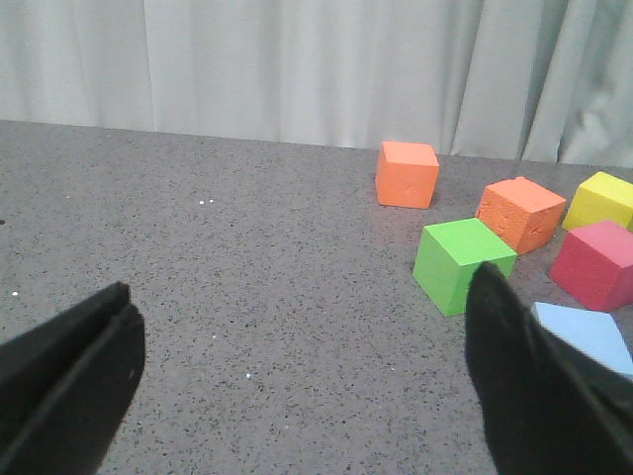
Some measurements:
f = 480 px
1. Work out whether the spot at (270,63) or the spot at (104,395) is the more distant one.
The spot at (270,63)
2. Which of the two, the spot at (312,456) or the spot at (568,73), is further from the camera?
The spot at (568,73)
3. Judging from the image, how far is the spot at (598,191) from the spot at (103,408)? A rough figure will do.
0.58 m
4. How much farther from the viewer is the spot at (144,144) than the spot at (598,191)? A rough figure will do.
0.14 m
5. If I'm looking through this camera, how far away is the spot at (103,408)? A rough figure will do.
0.08 m
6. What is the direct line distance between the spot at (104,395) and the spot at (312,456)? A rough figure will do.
0.28 m
